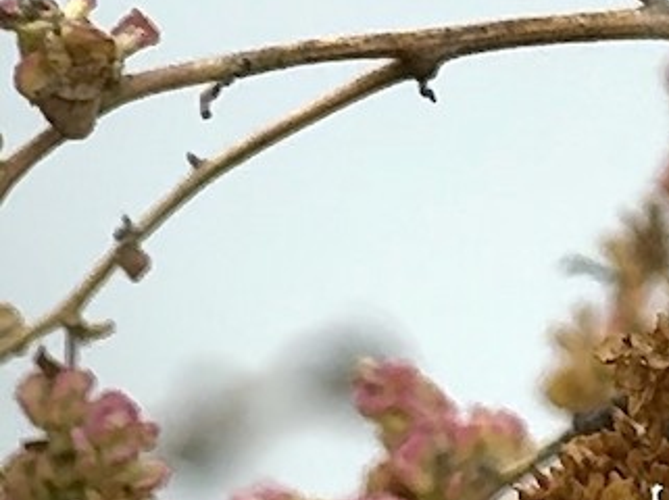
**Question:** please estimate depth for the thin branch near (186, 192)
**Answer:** Approximately 38.3 cm.

